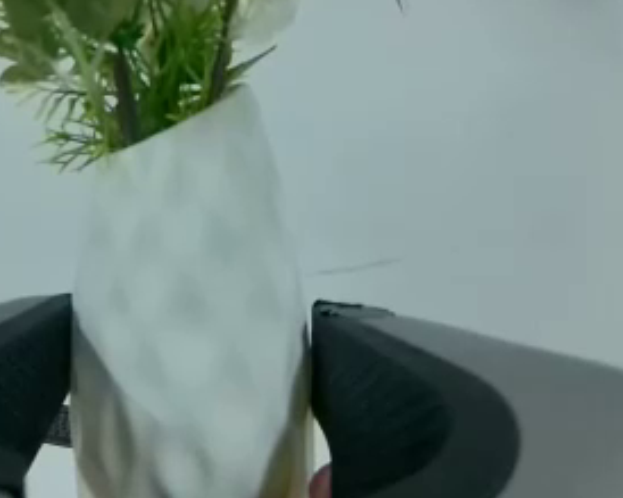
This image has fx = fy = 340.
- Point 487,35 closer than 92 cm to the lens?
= No.
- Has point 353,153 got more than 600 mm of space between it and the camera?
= Yes.
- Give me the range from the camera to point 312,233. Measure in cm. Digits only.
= 125.3
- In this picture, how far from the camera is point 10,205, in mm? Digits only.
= 958
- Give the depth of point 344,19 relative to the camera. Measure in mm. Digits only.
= 1320
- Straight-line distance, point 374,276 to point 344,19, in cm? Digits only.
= 106.2
